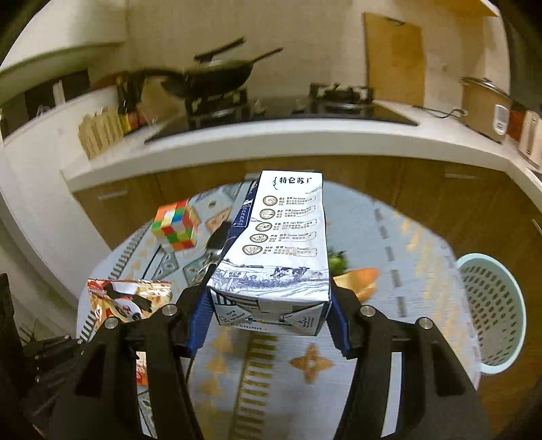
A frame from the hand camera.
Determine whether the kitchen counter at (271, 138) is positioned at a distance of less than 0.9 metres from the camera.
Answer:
Yes
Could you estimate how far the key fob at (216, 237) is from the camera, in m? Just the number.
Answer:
0.307
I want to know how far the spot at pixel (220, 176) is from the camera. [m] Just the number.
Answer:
0.438
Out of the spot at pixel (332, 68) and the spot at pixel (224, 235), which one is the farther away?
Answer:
spot at pixel (332, 68)
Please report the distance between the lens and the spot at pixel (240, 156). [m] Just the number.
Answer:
0.398
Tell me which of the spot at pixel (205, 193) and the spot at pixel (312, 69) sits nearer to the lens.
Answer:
spot at pixel (205, 193)
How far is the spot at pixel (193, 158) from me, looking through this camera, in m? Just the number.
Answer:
0.403
